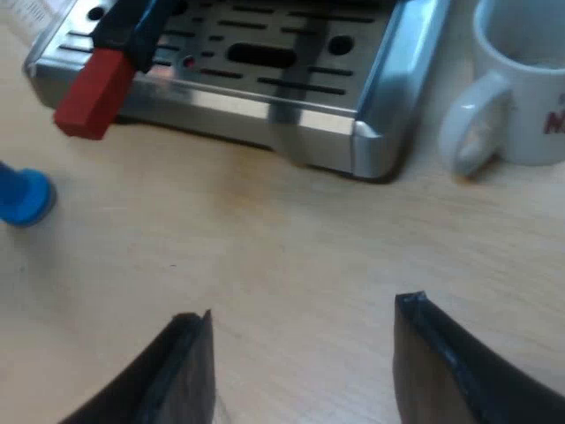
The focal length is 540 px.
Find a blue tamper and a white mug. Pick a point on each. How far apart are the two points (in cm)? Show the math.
Blue tamper: at (22, 197), depth ≈ 43.9 cm
White mug: at (520, 88), depth ≈ 30.2 cm
Gap across the image ≈ 34.8 cm
Depth gap = 43.9 − 30.2 = 13.7 cm
Straight-line distance = √(gap across the image² + depth gap²) = √(34.8² + 13.7²) = 37.4 cm
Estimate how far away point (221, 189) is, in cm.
41.9
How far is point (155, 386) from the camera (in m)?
0.09
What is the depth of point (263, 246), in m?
0.39
